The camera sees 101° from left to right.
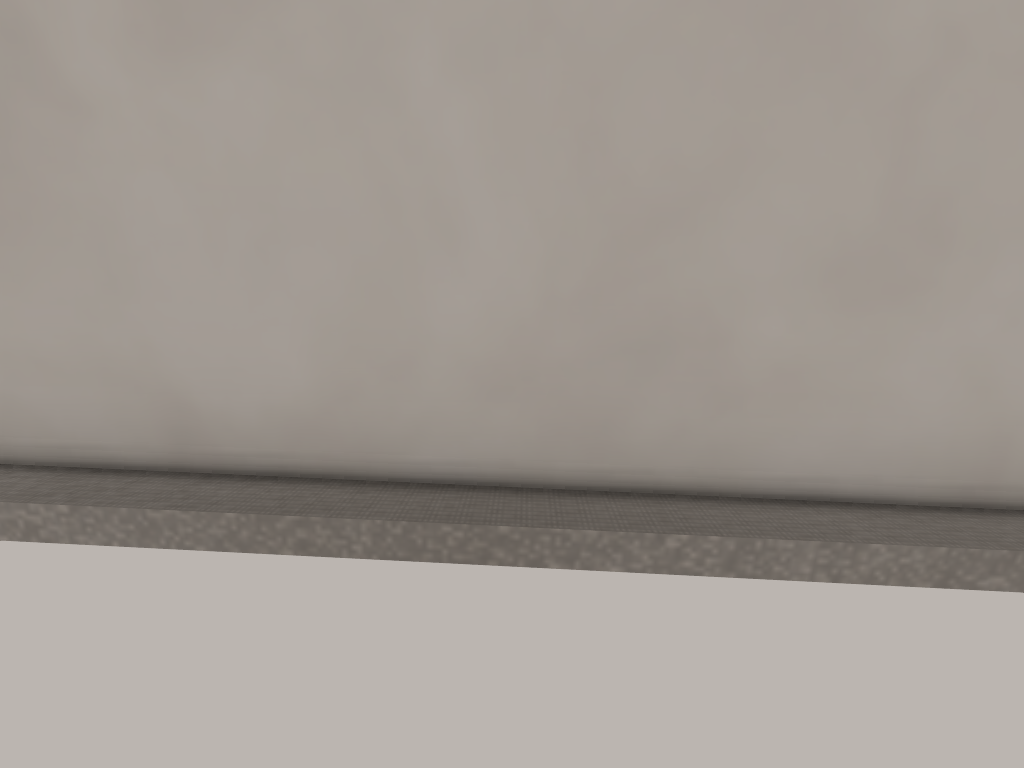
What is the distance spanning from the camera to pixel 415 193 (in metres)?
0.501

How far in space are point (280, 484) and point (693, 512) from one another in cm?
52.8

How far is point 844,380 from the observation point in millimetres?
527

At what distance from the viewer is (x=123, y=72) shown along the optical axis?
1.595 feet

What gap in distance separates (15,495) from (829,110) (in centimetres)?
104.0

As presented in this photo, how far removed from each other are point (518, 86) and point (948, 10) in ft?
1.495

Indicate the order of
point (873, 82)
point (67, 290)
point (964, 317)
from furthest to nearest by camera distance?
point (67, 290) → point (964, 317) → point (873, 82)

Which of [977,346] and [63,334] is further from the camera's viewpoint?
[63,334]

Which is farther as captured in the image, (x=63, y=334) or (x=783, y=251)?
(x=63, y=334)

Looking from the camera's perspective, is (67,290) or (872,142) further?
(67,290)

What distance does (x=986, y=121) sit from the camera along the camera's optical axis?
0.465 meters

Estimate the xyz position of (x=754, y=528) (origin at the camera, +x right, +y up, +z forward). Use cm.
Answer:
(27.8, -16.6, 48.6)

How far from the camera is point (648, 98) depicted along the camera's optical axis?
47.2 cm

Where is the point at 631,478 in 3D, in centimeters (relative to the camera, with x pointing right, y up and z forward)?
(15.9, -12.5, 56.3)

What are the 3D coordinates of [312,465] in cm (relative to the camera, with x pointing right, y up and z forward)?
(-27.1, -11.1, 57.6)

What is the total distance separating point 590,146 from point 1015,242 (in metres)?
0.501

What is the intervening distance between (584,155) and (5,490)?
2.639 feet

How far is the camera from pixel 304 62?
0.477m

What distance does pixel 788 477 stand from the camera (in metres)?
0.555

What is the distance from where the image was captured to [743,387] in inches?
20.99

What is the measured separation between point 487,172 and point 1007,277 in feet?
2.032

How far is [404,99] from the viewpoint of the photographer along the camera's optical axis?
0.481 metres

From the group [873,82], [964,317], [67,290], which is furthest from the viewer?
[67,290]
